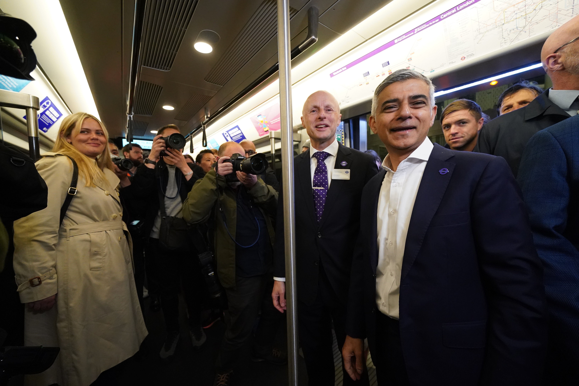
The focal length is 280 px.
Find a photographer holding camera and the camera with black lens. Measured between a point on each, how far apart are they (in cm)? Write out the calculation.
Photographer holding camera: pixel (171, 234), depth ≈ 186.4 cm
Camera with black lens: pixel (246, 165), depth ≈ 142.4 cm
Difference in the image plane ≈ 70.2 cm
Depth difference = 186.4 − 142.4 = 44.0 cm
Straight-line distance = √(difference in the image plane² + depth difference²) = √(70.2² + 44.0²) = 82.8 cm
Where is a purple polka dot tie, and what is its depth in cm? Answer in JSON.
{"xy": [320, 183], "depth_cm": 145.9}
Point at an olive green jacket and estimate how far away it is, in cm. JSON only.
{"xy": [228, 206], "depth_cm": 166.5}
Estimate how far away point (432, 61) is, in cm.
185.5
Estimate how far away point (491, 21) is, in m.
1.580
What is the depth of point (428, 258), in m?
0.919
